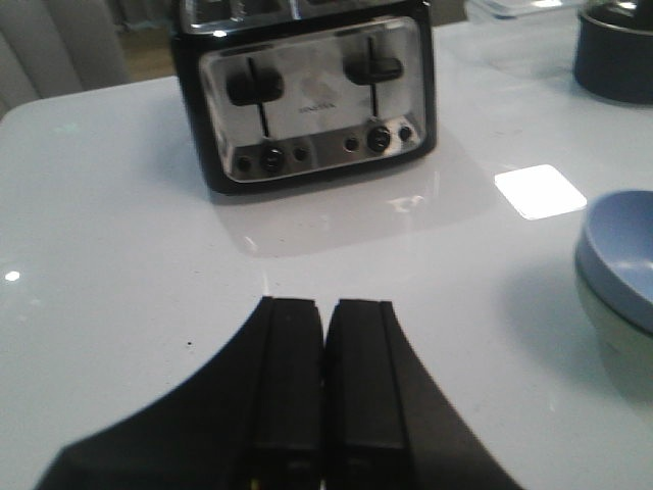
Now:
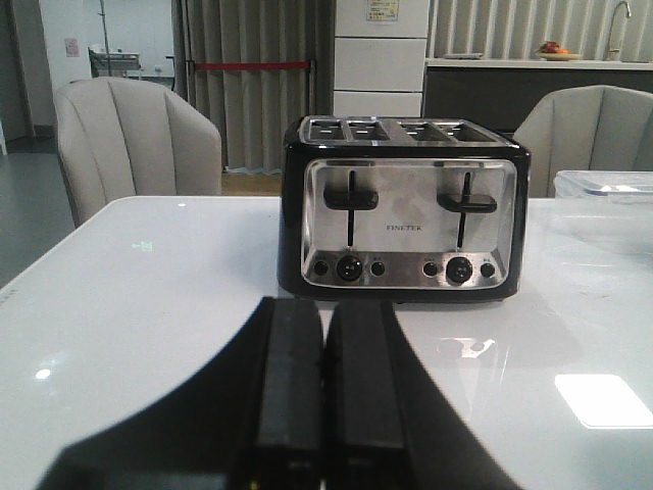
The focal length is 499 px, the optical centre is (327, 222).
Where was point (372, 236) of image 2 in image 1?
[287, 122]
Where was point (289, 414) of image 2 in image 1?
on the gripper
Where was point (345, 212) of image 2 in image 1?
[253, 106]
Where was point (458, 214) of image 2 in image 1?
[368, 86]
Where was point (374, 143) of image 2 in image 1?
[267, 20]
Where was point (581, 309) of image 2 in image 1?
[495, 149]
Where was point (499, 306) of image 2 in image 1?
[421, 164]
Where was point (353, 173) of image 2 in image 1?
[251, 60]
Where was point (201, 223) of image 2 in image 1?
[110, 124]
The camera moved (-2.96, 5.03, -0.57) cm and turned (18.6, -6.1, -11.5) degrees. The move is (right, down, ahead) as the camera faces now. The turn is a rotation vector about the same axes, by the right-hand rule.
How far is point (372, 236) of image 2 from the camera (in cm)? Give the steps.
Match in image 1: (287, 122)
Lens distortion: small
Without the rotation = (287, 122) rotated by (-18.6, 6.1, 11.5) degrees = (345, 284)
Shift in y = 284 - 236 = 48 px
Pixels from centre = 284 - 222 = 62 px
Depth = (focal length · move down - pixels from centre · move ahead) / shift = (499 · 5.03 - 62 · (-0.57)) / 48 = (2509.97 - (-35.34)) / 48 = 2545.31 / 48 = 53.0 cm
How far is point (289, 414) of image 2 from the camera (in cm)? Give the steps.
Match in image 1: it moves with the camera, so can't triangulate
Depth by eye ≈ 7.8 cm
